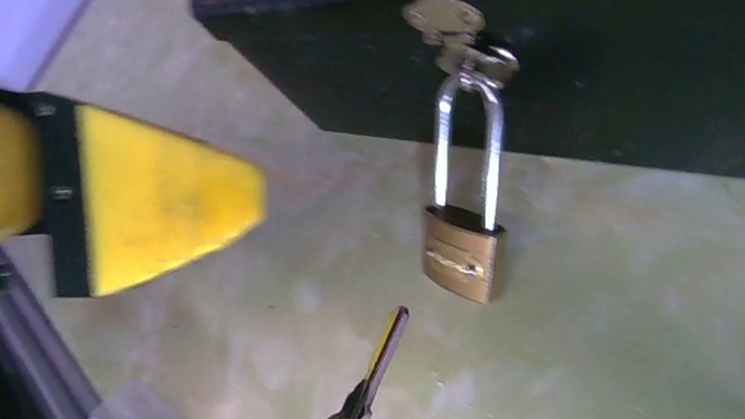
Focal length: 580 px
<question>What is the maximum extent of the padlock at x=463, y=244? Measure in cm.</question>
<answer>7.4</answer>
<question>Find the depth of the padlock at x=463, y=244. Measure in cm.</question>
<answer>18.7</answer>
